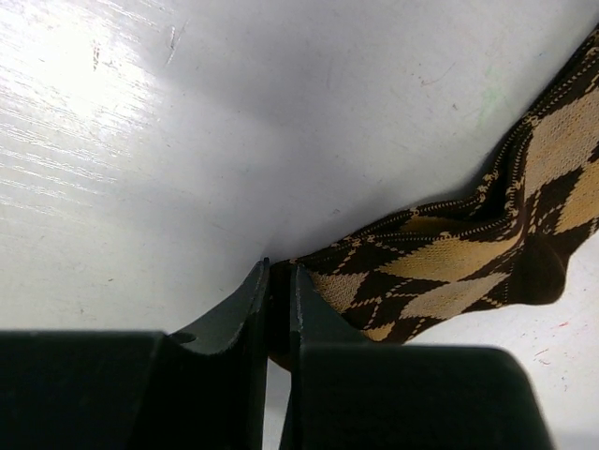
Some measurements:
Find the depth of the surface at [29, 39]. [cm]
9.3 cm
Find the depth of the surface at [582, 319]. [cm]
22.8 cm
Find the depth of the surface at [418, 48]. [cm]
11.3 cm
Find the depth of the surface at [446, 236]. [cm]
14.1 cm
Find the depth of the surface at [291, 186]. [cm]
13.3 cm
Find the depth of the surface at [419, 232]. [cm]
14.5 cm
